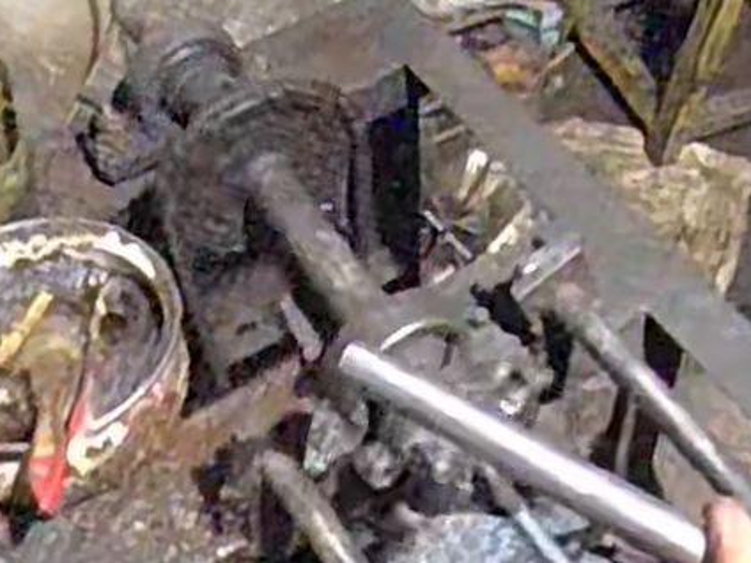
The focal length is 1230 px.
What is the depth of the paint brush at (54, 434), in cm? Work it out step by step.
Edges: (53, 333), (52, 514)
Actual size parallel to the image plane ~ 10.4 cm
Size in pixels = sqrt((53 - 52)**2 + (514 - 333)**2) = 181 px
Distance from the camera = focal length * actual size / size in pixels = 1230 * 10.4 / 181 = 70.7 cm
